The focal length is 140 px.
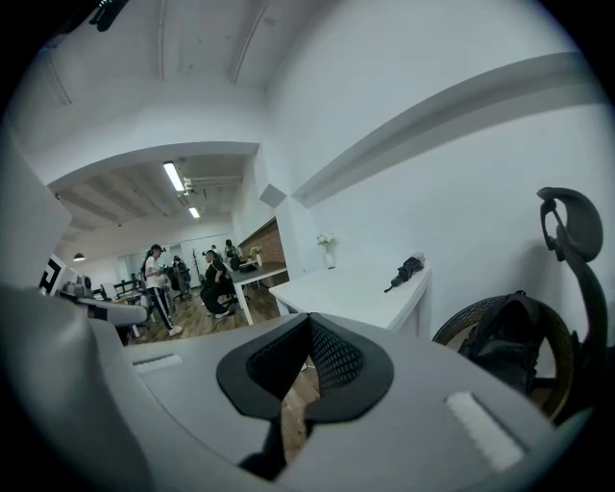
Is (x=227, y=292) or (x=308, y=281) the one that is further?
(x=227, y=292)

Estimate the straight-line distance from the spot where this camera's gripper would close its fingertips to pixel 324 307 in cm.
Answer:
48.5

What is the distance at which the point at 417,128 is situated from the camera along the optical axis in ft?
1.644

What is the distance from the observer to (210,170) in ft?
9.382

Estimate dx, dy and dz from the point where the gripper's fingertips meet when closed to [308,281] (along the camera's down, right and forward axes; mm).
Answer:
(203, 9, 857)

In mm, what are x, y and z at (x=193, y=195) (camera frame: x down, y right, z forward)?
(-1402, -3369, 3481)

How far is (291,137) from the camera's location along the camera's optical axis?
1.139 m

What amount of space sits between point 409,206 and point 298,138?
1.010m

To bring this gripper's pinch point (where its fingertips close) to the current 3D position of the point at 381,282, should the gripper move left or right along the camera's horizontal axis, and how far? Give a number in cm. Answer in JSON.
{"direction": "right", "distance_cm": 35.3}

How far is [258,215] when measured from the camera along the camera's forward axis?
8.274 ft

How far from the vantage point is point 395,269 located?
743 millimetres

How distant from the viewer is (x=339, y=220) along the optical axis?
1103 millimetres

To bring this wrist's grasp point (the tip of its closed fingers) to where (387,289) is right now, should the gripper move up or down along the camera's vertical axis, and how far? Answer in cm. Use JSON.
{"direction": "down", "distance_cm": 13.4}

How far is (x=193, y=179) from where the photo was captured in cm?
264.3

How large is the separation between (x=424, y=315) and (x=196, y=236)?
6.327m

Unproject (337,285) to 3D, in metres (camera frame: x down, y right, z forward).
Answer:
(0.228, 0.156, 0.749)

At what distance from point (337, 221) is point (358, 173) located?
39.5 centimetres

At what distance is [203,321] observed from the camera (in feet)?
7.312

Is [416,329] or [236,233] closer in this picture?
[416,329]

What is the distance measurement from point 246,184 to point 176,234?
12.737 feet

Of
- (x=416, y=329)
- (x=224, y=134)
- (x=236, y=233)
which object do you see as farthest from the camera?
(x=236, y=233)

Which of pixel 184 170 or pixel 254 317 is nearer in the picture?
pixel 254 317

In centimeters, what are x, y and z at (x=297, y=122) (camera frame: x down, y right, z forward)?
(-103.0, -9.6, 102.3)

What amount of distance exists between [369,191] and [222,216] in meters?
5.812

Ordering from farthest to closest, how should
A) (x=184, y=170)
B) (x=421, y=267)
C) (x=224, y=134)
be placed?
1. (x=184, y=170)
2. (x=224, y=134)
3. (x=421, y=267)

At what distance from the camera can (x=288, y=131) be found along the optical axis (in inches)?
45.40

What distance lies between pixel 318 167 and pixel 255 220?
7.196 feet
